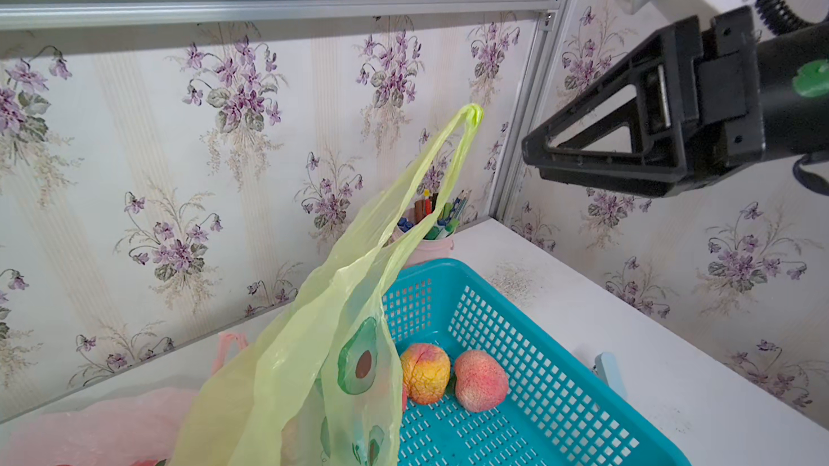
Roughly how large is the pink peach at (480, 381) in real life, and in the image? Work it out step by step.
True size ~ 6.3 cm
Edge pixels: (456, 382), (508, 380)
Size in the image = sqrt((508 - 456)**2 + (382 - 380)**2) = 52 px
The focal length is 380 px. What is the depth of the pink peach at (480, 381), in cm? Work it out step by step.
Distance = focal length * true size / size in the image = 380 * 6.3 / 52 = 46.0 cm
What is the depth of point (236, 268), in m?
0.55
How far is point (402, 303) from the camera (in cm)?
52.1
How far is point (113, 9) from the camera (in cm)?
32.0
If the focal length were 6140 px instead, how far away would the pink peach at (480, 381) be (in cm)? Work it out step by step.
Distance = focal length * true size / size in the image = 6140 * 6.3 / 52 = 743.9 cm
